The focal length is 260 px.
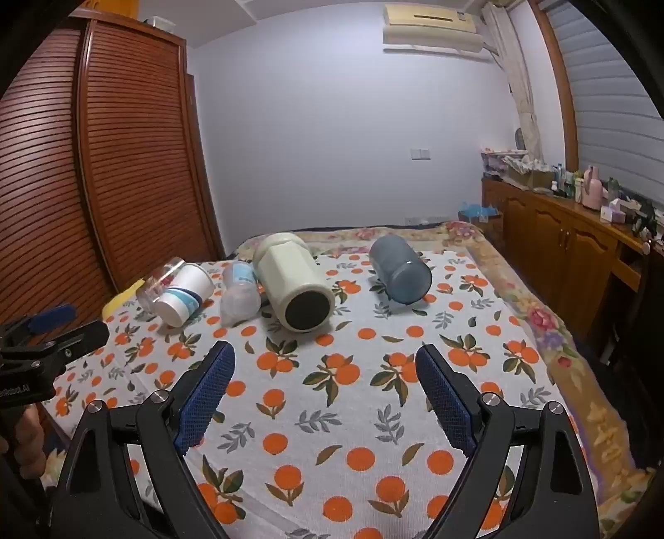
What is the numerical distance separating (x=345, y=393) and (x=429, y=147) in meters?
2.215

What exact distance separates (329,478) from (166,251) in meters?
1.173

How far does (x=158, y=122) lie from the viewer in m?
0.870

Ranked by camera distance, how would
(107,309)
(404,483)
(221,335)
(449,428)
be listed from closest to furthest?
(449,428)
(404,483)
(221,335)
(107,309)

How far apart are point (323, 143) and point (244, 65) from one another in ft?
3.683

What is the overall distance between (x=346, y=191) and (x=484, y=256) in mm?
1448

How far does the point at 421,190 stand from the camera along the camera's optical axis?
2.052 m

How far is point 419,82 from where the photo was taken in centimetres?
159.1

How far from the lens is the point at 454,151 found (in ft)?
6.011

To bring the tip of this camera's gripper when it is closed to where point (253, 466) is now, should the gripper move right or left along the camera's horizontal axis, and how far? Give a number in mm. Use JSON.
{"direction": "left", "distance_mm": 57}

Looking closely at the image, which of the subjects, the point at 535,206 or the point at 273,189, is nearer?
the point at 535,206

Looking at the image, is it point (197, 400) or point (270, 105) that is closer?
point (197, 400)

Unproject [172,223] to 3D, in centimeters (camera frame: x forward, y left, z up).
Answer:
(106.0, 73.9, 25.3)

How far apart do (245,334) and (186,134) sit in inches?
52.06

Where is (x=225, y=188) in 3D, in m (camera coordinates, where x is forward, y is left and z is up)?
(2.267, 0.972, 0.854)

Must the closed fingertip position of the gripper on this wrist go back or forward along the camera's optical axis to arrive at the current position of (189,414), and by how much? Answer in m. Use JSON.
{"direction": "back", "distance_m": 0.066}

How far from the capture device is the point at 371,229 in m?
1.476

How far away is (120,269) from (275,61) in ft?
6.905

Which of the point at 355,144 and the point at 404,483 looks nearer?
the point at 404,483

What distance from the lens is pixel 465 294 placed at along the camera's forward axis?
1.070 feet

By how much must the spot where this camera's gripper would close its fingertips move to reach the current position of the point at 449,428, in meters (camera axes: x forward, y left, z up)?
(-0.061, -0.042, -0.016)

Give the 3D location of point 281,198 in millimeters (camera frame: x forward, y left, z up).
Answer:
(2258, 398, 707)

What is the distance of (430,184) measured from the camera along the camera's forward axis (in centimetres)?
201.1

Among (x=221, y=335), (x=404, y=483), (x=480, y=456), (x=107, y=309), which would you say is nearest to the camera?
(x=480, y=456)

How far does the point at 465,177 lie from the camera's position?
191.9 centimetres

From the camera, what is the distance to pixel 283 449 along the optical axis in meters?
0.168

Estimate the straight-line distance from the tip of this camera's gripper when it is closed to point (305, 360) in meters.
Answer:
0.143
